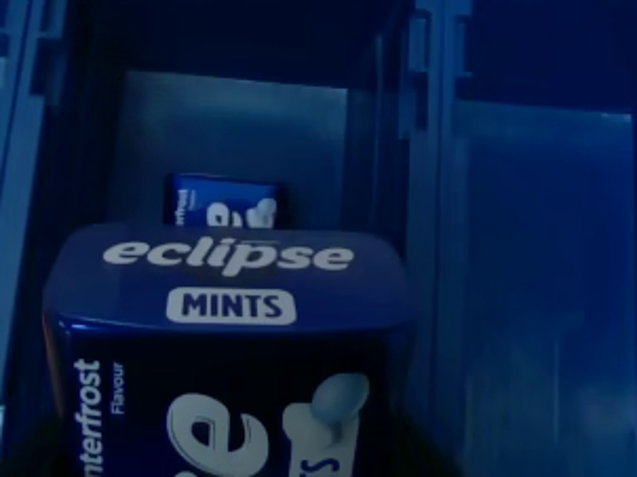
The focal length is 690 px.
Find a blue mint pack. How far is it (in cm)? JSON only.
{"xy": [226, 372], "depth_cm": 6.8}
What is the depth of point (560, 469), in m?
0.22
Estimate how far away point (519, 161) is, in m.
0.24
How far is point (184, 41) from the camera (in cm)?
21.8
